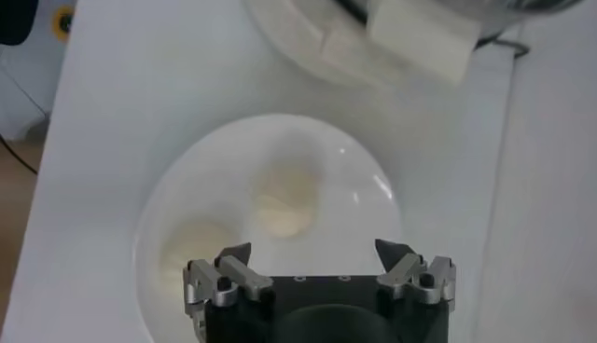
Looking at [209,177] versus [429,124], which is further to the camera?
[429,124]

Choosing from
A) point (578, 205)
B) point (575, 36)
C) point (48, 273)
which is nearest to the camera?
point (48, 273)

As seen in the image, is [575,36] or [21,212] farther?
[21,212]

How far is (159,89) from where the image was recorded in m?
0.318

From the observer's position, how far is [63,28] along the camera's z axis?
0.699 metres

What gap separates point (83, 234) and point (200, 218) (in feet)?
0.360

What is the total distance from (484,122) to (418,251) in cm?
22.6

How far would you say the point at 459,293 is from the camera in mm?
464

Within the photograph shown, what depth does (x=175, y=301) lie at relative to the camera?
32.0cm

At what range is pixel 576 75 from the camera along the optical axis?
1.389 feet

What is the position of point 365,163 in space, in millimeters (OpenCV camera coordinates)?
(79, -17, 376)

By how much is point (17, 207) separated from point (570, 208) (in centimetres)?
126.4

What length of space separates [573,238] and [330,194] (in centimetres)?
31.9

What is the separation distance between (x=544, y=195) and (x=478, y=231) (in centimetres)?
10.1

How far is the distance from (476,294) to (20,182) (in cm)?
113.9

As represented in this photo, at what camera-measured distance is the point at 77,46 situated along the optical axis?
0.294 m

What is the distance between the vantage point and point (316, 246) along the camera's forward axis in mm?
376

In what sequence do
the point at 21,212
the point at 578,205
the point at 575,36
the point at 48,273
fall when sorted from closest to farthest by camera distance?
the point at 48,273, the point at 578,205, the point at 575,36, the point at 21,212

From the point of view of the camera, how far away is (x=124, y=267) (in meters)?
0.309

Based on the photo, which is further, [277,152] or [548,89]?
[548,89]

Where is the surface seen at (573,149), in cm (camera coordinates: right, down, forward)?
(36.7, -3.7, 40.9)

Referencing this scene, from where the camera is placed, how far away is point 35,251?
0.285 metres

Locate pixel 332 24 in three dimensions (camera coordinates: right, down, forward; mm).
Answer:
(24, -118, 237)
